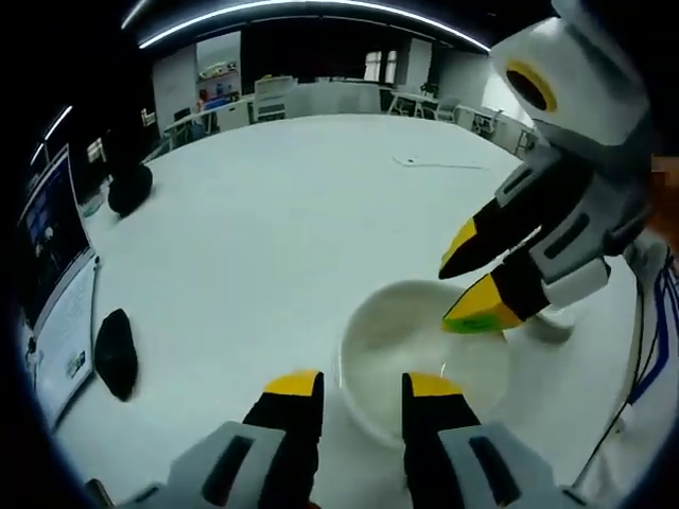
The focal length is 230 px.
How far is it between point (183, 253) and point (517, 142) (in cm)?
524.6

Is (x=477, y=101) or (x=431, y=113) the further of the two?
(x=477, y=101)

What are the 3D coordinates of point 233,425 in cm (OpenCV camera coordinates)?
(-4.1, 5.0, 5.2)

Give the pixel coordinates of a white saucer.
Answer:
[555,323]

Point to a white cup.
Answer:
(408, 355)

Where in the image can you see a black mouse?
(115,353)

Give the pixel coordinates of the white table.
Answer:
(286, 223)

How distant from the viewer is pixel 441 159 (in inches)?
18.71

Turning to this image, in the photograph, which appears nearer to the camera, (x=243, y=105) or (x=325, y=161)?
(x=325, y=161)

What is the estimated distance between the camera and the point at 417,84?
3801 mm

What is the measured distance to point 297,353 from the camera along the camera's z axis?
16.5cm

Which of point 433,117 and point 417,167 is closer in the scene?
point 417,167

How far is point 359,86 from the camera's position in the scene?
2.523 feet

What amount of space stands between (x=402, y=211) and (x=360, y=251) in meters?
0.103

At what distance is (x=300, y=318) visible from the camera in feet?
0.608

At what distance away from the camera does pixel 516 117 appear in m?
2.947

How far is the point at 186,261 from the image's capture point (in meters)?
0.216

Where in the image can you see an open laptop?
(51,280)

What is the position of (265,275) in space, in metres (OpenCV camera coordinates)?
(-0.092, 0.003, 0.212)

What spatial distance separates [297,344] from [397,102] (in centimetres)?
456.5

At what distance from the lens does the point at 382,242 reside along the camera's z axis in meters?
0.254

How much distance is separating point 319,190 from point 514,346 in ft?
1.071
